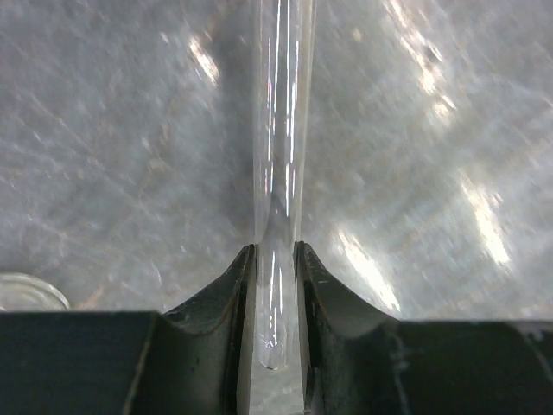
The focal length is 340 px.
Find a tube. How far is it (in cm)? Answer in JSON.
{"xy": [282, 56], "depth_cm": 10.8}
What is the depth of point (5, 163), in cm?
13.4
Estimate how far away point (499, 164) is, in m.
0.139
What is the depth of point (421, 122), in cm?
12.8
